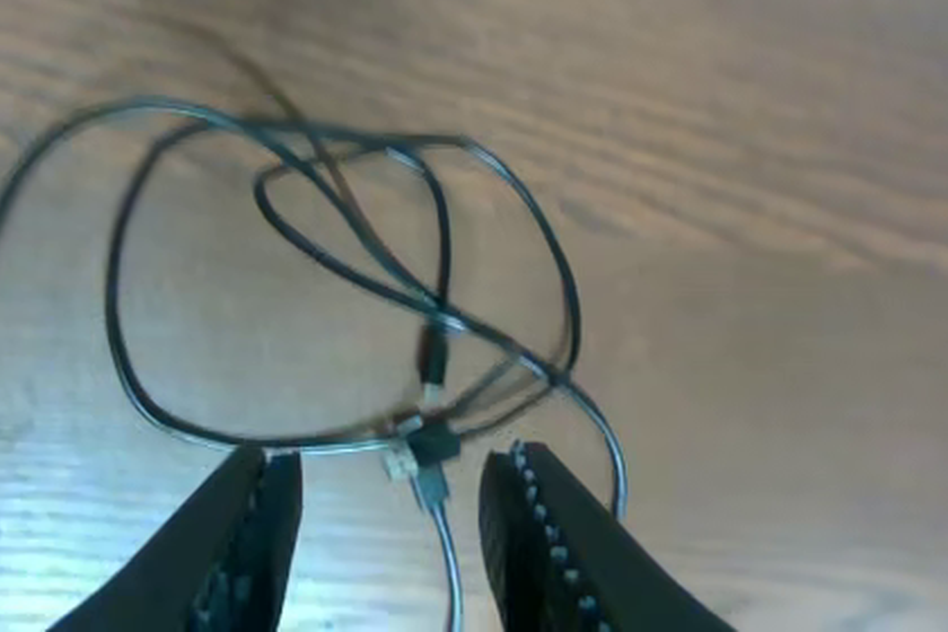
[request] how far ahead along the gripper direction is the small connector plug at pixel column 434, row 346
[reply] 205 mm.
[request] What left-right shift would put the TCP in line with the small connector plug at pixel column 434, row 346?
[reply] 19 mm right.
